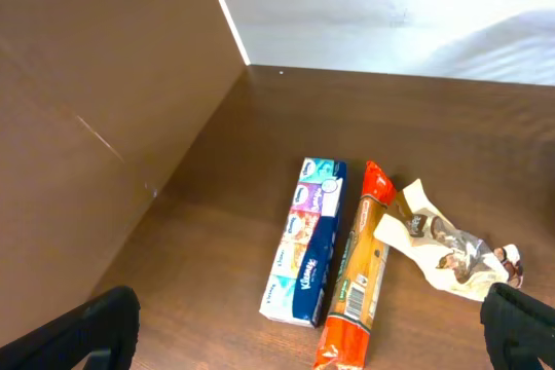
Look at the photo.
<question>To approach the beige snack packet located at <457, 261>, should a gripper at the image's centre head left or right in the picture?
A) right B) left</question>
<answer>A) right</answer>
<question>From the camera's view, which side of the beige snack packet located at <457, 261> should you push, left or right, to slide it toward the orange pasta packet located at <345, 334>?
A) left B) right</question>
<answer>B) right</answer>
